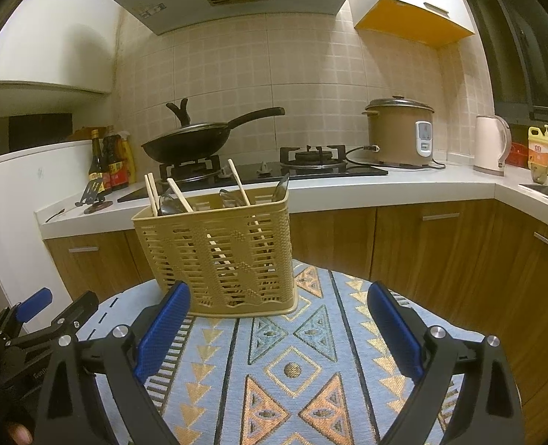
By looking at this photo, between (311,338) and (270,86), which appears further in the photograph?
(270,86)

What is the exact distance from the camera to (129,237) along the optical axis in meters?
0.476

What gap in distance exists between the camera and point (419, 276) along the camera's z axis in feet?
1.801

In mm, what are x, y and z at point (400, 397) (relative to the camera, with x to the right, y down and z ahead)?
(112, 158, 135)

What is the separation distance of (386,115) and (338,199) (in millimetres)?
452

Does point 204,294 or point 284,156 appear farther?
point 284,156

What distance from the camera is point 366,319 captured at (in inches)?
9.39

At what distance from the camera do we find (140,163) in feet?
3.159

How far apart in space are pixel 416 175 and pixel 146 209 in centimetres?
61.3

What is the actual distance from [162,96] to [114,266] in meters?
0.800

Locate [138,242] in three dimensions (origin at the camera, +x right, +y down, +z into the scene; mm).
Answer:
(-329, 48, 482)

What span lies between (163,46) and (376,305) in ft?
4.155

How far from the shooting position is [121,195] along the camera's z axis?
0.640 metres

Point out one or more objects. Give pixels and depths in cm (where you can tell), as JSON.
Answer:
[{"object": "brown rice cooker", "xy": [398, 131], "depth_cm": 63.7}, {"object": "tan slatted plastic basket", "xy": [222, 257], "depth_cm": 23.9}, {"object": "yellow bottle", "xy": [539, 148]}, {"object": "black wok", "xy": [187, 144], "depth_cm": 60.3}, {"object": "white kettle", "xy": [491, 146]}]

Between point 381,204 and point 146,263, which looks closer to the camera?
point 381,204

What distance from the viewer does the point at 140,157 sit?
3.121 ft

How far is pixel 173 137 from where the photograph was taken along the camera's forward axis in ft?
1.847

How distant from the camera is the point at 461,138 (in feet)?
2.726
